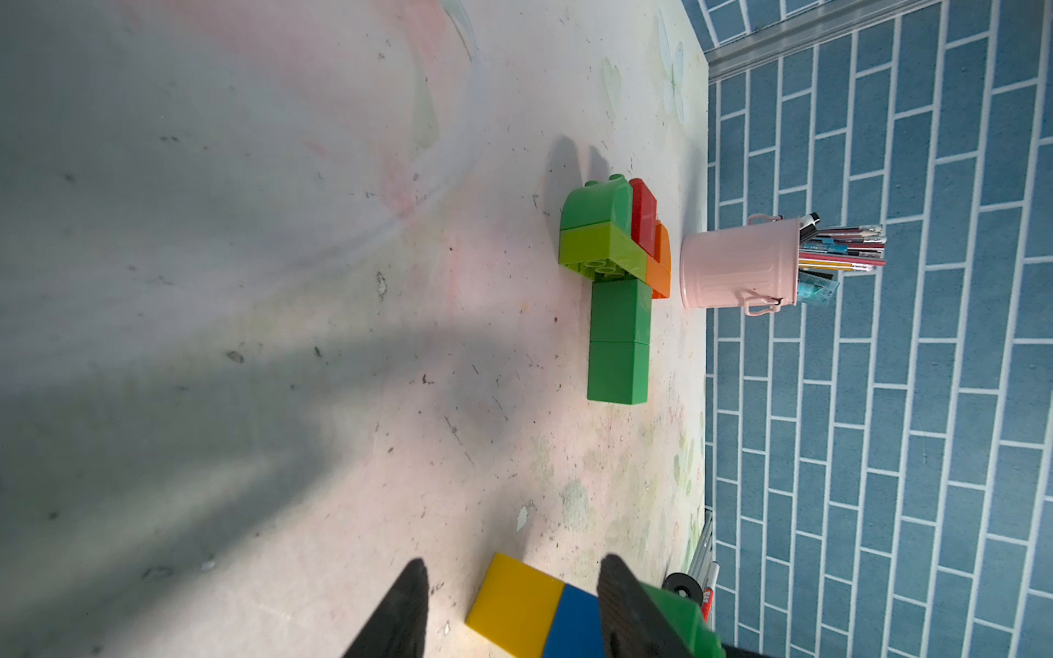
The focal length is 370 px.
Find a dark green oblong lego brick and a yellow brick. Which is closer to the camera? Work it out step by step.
Dark green oblong lego brick: pixel (601, 202), depth ≈ 21.3 cm
Yellow brick: pixel (517, 601), depth ≈ 16.2 cm
Comparison: 16.2 < 21.3
Closer: yellow brick
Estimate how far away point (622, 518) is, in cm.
32.5
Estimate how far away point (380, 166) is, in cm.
12.6
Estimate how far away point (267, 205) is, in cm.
9.9
